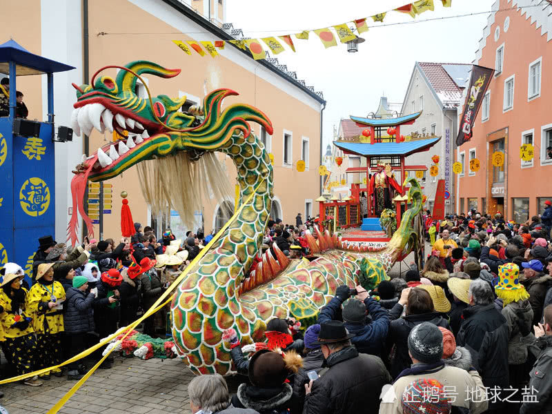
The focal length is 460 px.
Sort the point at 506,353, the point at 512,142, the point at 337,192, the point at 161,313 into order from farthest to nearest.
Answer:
the point at 337,192, the point at 512,142, the point at 161,313, the point at 506,353

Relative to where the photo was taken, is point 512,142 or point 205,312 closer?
point 205,312

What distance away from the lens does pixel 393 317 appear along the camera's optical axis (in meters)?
3.40

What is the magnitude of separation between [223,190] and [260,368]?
2.47 meters

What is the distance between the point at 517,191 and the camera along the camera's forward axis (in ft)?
53.2

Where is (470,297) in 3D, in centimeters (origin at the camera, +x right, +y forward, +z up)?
(146, 347, -68)

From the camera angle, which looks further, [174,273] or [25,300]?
[174,273]

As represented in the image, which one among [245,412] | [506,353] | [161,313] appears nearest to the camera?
[245,412]

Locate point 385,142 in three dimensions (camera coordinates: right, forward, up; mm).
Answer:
(3341, 14062, 1971)

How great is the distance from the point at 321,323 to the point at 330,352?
6.6 inches

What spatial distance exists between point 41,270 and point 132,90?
2292 mm

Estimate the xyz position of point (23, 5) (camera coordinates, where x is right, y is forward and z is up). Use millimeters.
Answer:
(-4811, 8758, 3826)

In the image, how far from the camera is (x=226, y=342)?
3846 millimetres

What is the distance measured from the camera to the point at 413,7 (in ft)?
21.6

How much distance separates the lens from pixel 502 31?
695 inches

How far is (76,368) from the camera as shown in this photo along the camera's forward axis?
5008 mm

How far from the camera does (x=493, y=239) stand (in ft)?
24.2

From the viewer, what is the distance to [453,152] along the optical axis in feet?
78.0

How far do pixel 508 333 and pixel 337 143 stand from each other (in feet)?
34.5

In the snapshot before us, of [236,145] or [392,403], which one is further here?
[236,145]

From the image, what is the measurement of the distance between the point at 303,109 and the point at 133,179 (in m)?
13.2

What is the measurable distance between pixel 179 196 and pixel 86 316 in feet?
6.28

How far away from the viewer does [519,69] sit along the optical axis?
1609 centimetres
